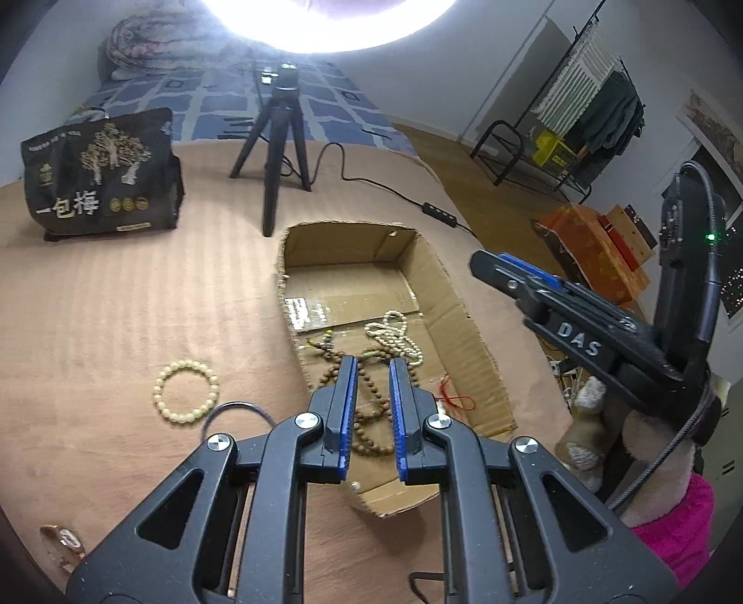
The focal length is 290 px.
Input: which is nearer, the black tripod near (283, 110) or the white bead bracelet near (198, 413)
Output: It's the white bead bracelet.
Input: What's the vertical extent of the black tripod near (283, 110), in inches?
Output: It stands 7.0 in high.
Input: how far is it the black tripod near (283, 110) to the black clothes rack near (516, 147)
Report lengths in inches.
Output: It's about 75.3 in.
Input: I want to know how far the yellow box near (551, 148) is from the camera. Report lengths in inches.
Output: 61.8 in, roughly.
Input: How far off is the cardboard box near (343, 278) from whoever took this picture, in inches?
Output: 12.7 in.
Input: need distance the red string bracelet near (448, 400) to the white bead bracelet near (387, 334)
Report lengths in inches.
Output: Just about 3.8 in.
